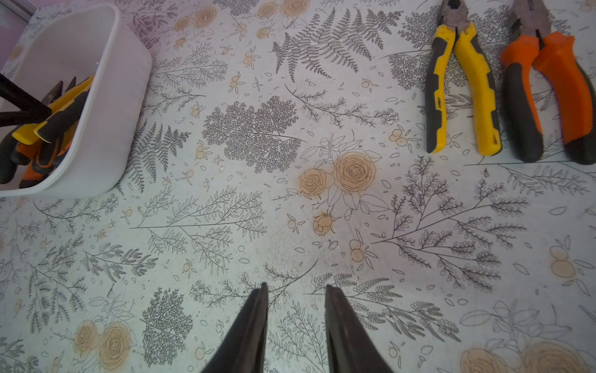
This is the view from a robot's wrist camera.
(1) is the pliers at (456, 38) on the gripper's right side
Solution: Yes
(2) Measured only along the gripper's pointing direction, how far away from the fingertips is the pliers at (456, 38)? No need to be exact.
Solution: Something like 18 centimeters.
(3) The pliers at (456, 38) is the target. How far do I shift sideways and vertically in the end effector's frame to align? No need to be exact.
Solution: Go 16 centimeters right and 11 centimeters up.
